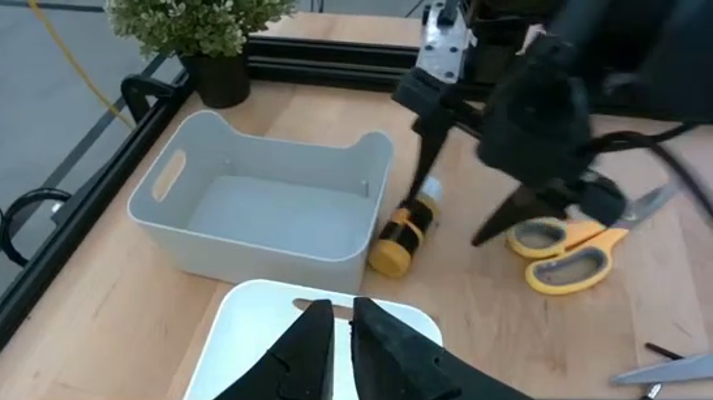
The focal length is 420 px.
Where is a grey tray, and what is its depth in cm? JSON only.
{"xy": [270, 196], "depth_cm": 42.9}
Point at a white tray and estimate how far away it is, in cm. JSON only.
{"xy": [237, 345], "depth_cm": 29.8}
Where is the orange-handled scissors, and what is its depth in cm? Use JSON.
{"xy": [555, 248], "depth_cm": 35.7}
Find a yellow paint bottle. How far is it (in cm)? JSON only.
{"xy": [400, 240], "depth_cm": 34.6}
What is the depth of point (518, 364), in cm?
30.9
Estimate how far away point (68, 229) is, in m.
0.415
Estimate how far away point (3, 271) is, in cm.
149.6
